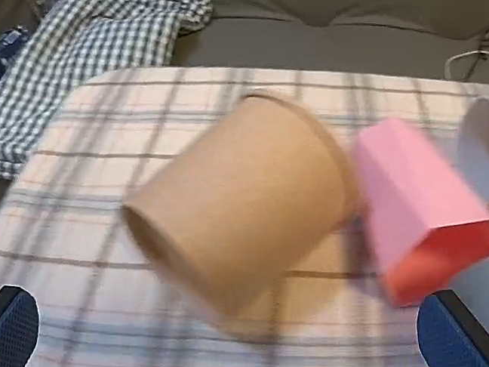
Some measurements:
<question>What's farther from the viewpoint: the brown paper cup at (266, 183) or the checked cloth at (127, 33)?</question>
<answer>checked cloth</answer>
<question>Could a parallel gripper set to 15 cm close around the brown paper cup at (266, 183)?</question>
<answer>yes</answer>
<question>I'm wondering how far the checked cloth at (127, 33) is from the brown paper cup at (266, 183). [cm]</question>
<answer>64</answer>
